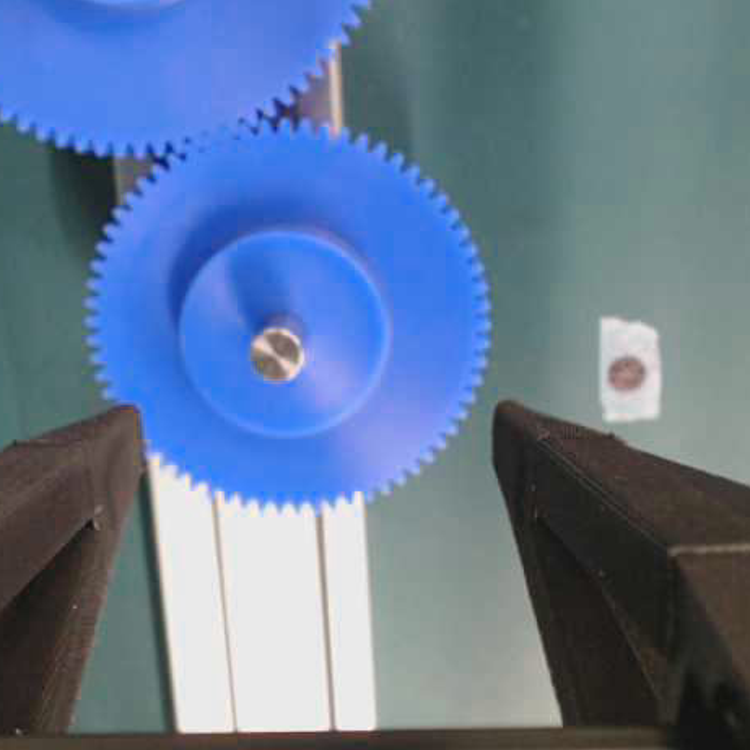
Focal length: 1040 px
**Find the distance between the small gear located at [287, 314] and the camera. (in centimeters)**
About 24.9 cm from the camera.

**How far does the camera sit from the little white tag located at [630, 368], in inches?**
12.5 in from the camera.

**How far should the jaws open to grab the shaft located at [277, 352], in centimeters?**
Probably around 1.3 cm.

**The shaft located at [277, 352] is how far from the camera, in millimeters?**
233 mm, roughly.

